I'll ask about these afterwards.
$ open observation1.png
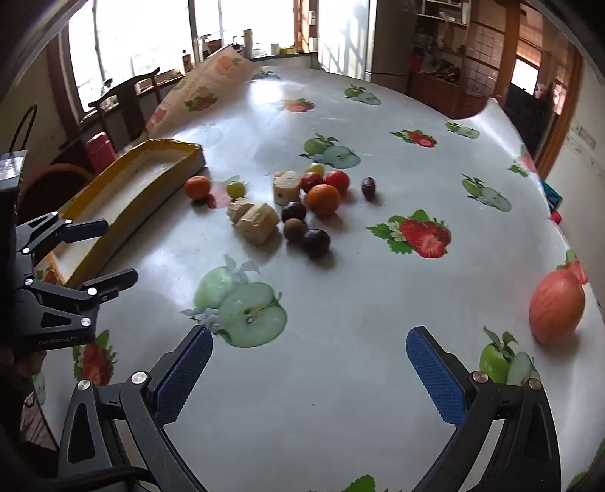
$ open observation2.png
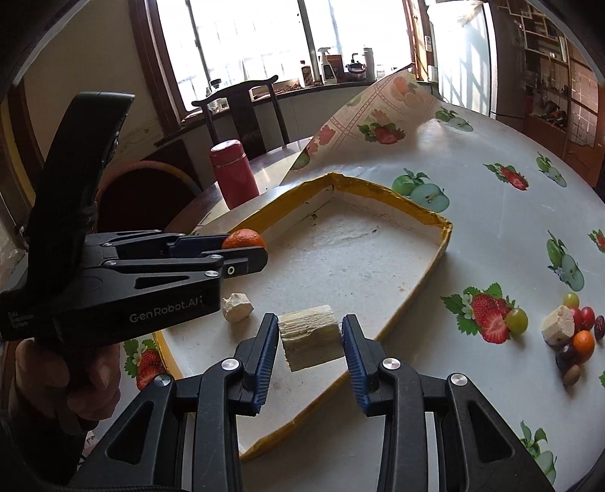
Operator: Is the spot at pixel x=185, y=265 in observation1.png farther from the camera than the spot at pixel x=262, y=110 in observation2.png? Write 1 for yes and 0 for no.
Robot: 0
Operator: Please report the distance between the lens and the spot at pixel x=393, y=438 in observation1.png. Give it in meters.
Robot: 0.115
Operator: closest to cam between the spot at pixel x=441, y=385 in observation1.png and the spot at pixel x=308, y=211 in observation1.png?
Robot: spot at pixel x=441, y=385 in observation1.png
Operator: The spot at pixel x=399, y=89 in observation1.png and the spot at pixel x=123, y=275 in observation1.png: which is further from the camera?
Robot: spot at pixel x=399, y=89 in observation1.png
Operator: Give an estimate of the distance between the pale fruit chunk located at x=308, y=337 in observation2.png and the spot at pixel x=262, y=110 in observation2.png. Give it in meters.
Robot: 1.262
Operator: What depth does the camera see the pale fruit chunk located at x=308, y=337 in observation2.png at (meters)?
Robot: 0.110
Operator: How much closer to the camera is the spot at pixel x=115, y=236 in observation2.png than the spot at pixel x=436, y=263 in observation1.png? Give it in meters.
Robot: 0.074
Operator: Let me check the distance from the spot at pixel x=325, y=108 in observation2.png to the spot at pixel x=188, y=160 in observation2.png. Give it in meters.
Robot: 0.824
